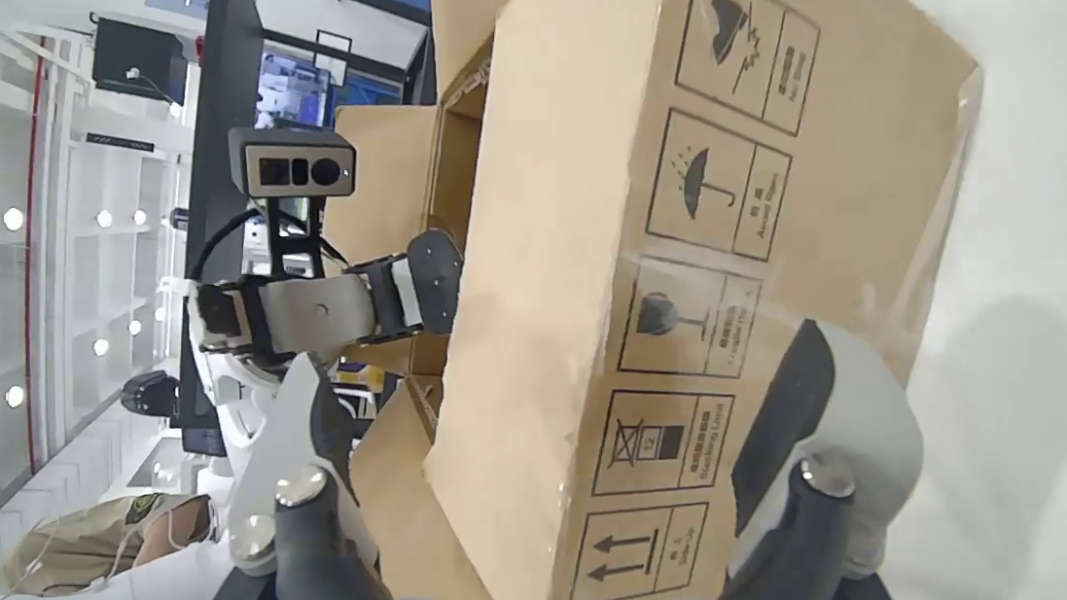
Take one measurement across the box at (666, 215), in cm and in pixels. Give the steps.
True size ≈ 21.0 cm
Endpoints: (470, 213), (948, 218)
Size in pixels = √((948 − 470)² + (218 − 213)²) = 478 px
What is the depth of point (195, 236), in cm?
72.2
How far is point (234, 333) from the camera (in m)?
0.224
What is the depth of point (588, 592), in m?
0.152
